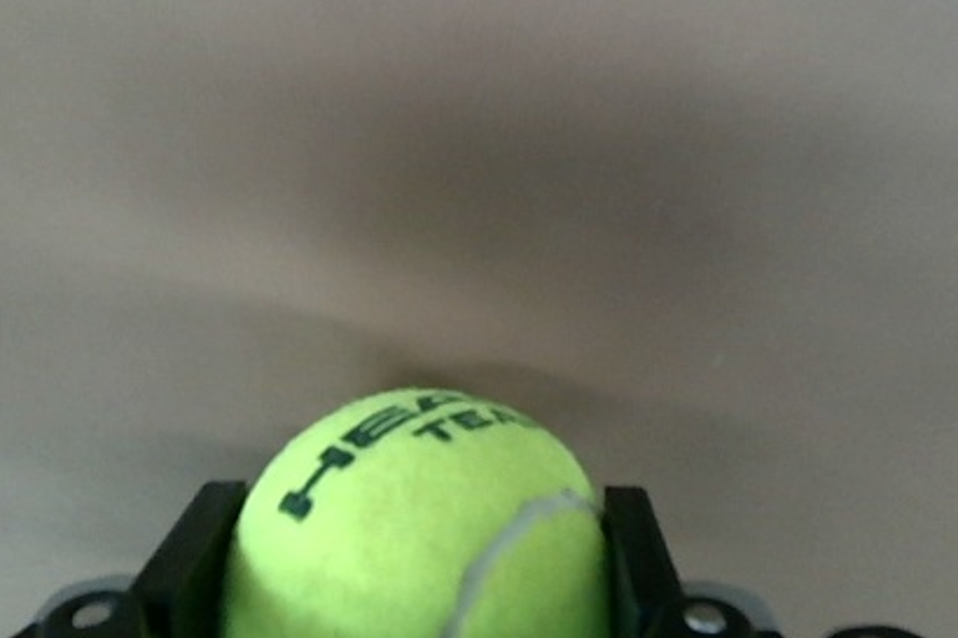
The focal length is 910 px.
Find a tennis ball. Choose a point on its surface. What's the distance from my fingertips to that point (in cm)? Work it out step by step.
Where the fingertips would meet: at (430, 529), depth ~ 16.4 cm
Tennis ball: at (419, 583), depth ~ 11.6 cm
Forward = object depth - fingertip depth = 11.6 - 16.4 = -4.8 cm
Right of the fingertips ~ 0.2 cm
Down from the fingertips ~ -1.0 cm
Straight-line distance = sqrt(forward**2 + right**2 + down**2) = sqrt((-4.8)**2 + 0.2**2 + (-1.0)**2) = 4.9 cm
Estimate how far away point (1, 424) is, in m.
0.165
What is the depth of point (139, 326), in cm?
15.8
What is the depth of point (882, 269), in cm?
16.5
